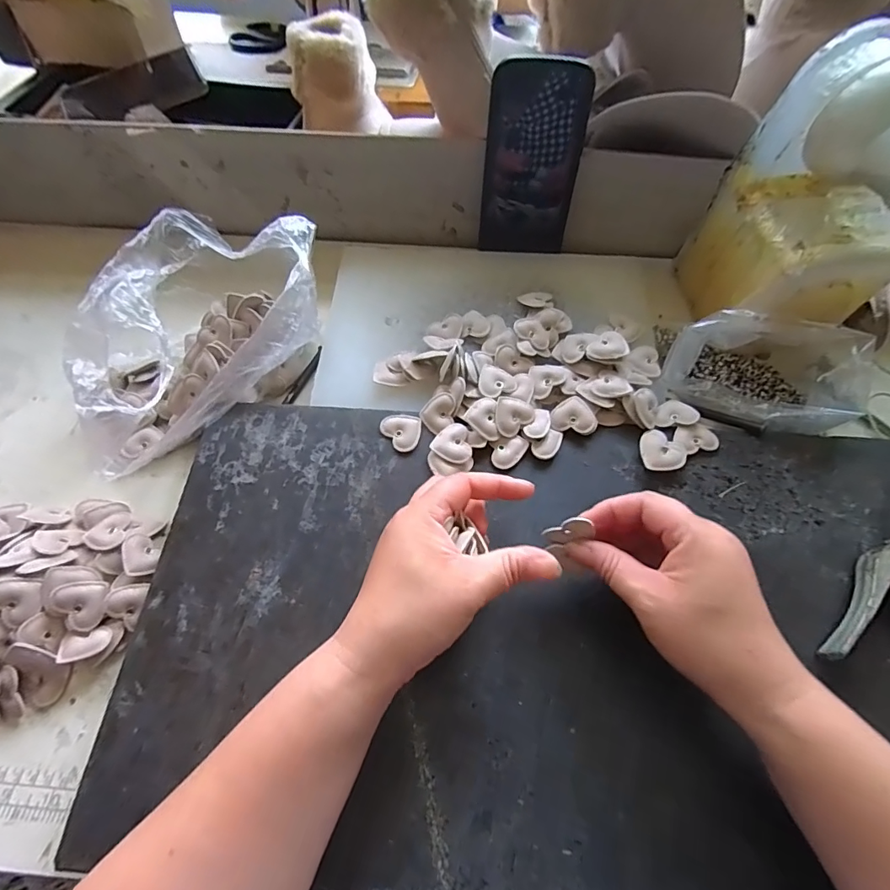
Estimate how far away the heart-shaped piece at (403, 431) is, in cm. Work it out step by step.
Edges: (379, 429), (421, 429)
Actual size parallel to the image plane ≈ 3.3 cm
Size in pixels = 421 - 379 = 42 px
Focal length ≈ 470 px
Distance = focal length · actual size / size in pixels = 470 · 3.3 / 42 = 36.9 cm
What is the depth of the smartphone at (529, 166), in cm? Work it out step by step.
Edges: (546, 56), (527, 252)
Actual size parallel to the image plane ≈ 18.0 cm
Size in pixels = √((546 - 527)² + (252 - 56)²) = 197 px
Distance = focal length · actual size / size in pixels = 470 · 18.0 / 197 = 42.9 cm
